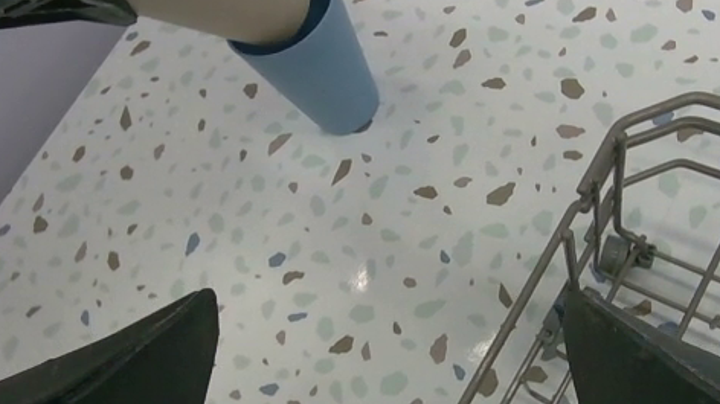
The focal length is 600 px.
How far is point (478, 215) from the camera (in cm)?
45.1
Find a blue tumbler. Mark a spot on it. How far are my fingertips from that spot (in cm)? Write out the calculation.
Where the fingertips would meet: pixel (389, 305), depth ~ 14.9 cm
Blue tumbler: pixel (316, 67), depth ~ 42.6 cm
Forward = object depth - fingertip depth = 42.6 - 14.9 = 27.7 cm
Right of the fingertips ~ -5.4 cm
Down from the fingertips ~ -13.6 cm
Distance = sqrt(forward**2 + right**2 + down**2) = sqrt(27.7**2 + (-5.4)**2 + (-13.6)**2) = 31.3 cm
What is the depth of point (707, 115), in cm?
42.3
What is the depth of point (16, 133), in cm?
64.2
